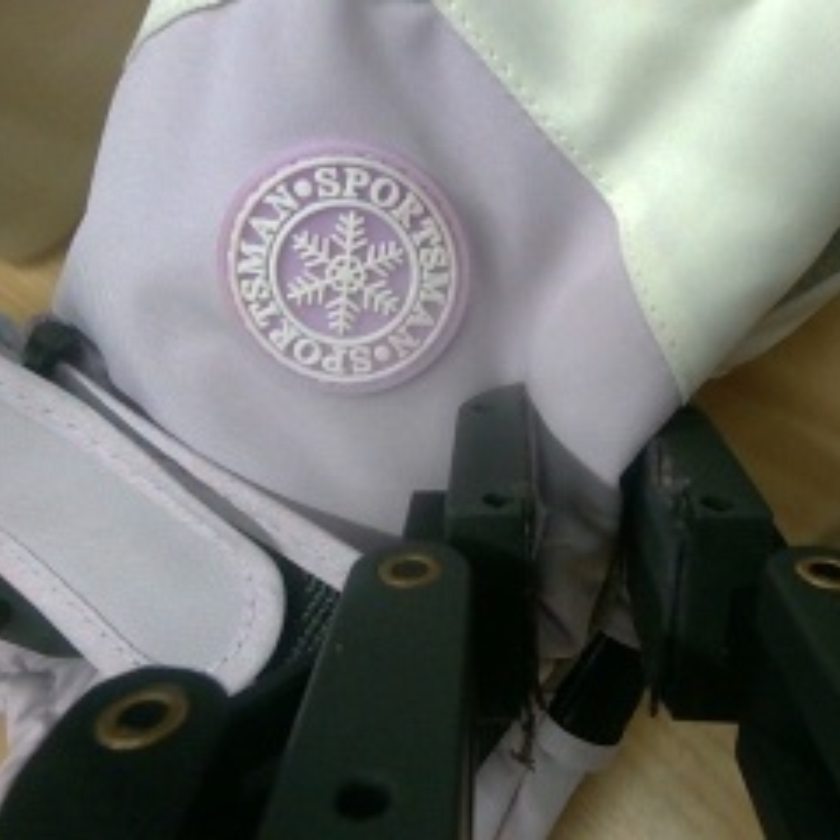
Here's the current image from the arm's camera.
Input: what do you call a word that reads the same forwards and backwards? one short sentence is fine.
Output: it's called a palindrome.
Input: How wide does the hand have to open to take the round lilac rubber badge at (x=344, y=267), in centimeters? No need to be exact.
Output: 3 cm
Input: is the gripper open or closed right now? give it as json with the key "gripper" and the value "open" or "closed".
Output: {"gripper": "open"}
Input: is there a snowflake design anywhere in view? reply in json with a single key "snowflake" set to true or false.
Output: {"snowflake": true}
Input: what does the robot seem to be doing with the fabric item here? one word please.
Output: grasping
